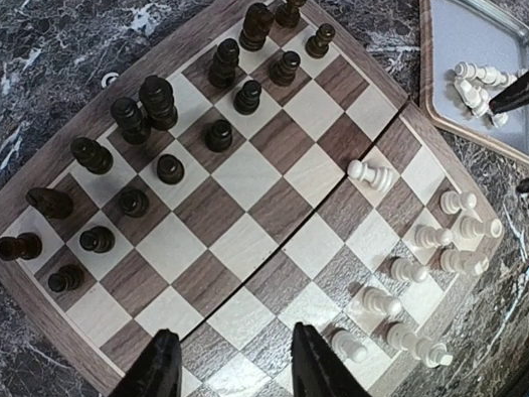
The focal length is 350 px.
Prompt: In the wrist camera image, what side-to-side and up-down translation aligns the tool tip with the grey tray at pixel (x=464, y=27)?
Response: Slide 236 mm right and 96 mm up.

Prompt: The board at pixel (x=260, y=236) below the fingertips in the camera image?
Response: No.

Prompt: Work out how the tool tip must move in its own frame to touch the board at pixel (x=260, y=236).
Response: It's 16 mm right, 34 mm down and 100 mm forward.

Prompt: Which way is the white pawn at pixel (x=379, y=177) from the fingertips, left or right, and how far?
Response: 92 mm right, more or less.

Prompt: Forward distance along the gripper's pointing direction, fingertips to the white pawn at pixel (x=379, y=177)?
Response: Looks like 119 mm.

